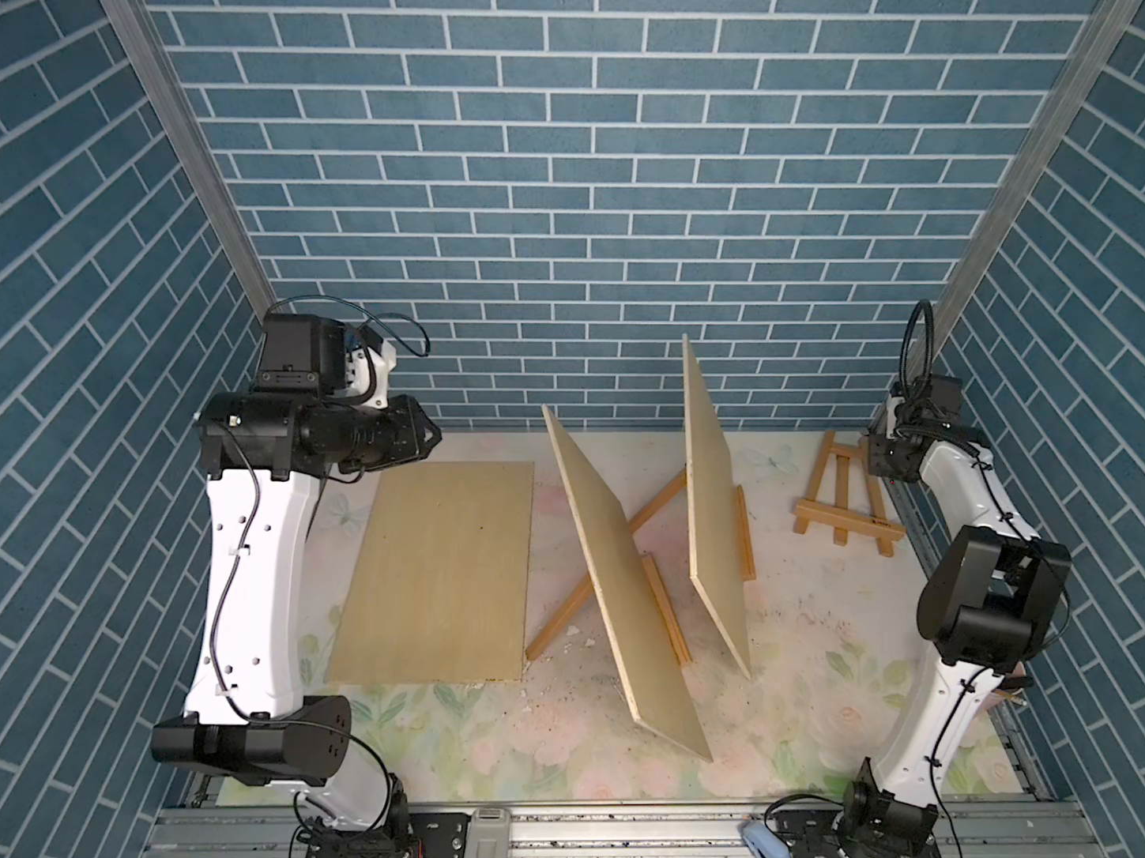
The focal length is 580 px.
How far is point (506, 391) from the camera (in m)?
1.193
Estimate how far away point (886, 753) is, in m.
0.663
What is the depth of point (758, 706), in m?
0.875
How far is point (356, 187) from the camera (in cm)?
87.9
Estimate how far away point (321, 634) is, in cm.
93.5
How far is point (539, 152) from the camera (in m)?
0.841
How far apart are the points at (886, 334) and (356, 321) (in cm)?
98.5
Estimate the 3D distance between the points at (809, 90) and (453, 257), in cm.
57.3
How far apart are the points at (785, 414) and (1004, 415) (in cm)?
40.3
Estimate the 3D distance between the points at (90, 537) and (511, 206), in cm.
70.8
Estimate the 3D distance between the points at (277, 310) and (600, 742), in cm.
90.4
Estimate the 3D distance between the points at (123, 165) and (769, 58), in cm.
82.5
